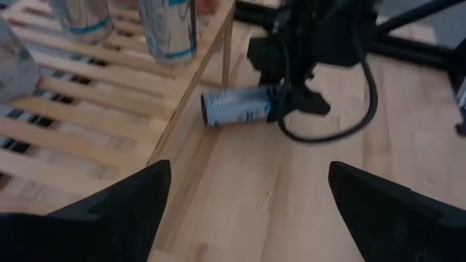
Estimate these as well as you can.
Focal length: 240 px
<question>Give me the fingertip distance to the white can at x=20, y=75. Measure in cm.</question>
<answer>My estimate: 22.2 centimeters.</answer>
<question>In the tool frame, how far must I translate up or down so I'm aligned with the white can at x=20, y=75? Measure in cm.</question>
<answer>Shift 3.4 centimeters up.</answer>
